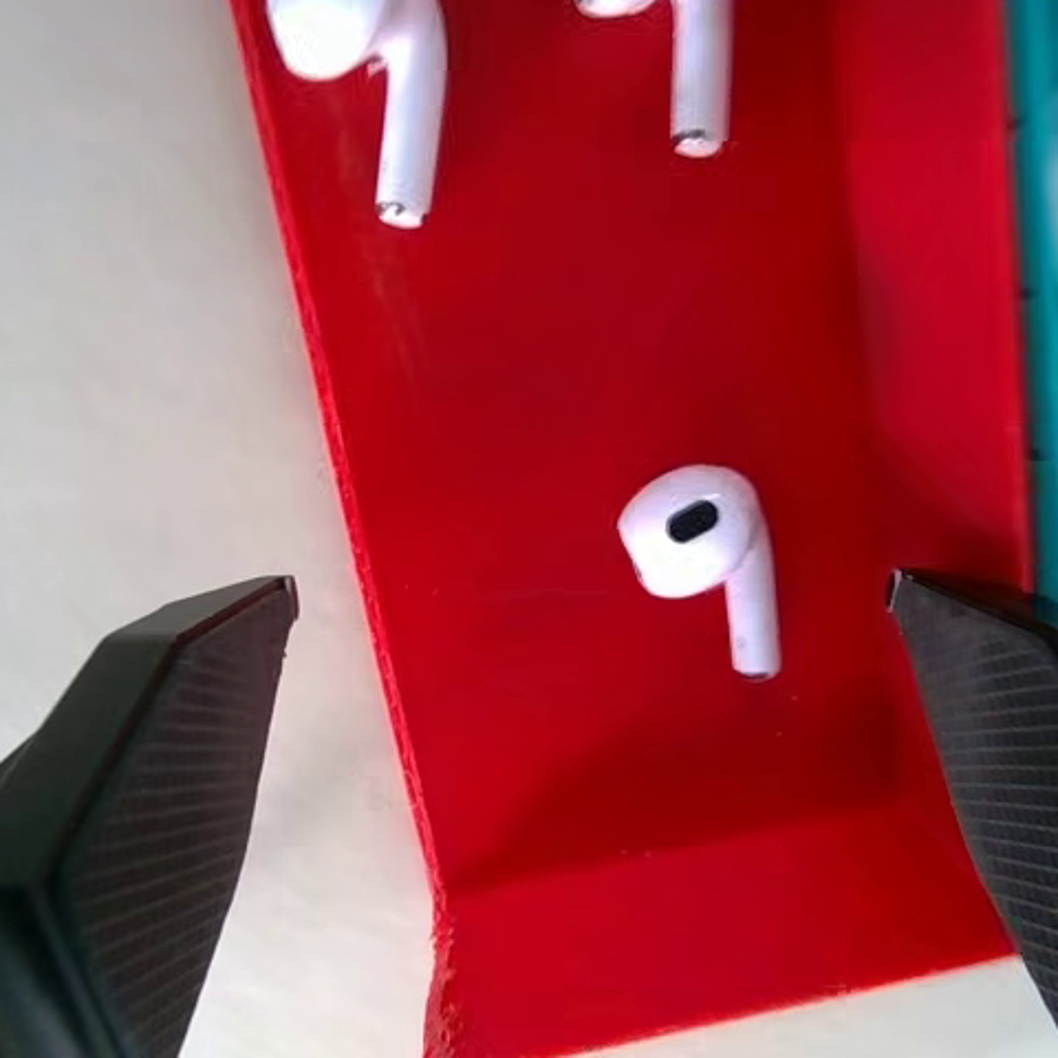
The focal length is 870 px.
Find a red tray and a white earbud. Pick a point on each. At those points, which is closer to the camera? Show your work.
Red tray: pixel (668, 843), depth ~ 14.7 cm
White earbud: pixel (693, 530), depth ~ 12.3 cm
Comparison: 12.3 < 14.7
Closer: white earbud
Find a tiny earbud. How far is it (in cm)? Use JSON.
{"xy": [693, 65], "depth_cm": 11.8}
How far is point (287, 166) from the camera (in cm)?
12.2
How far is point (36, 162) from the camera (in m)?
0.120
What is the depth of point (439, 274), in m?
0.128
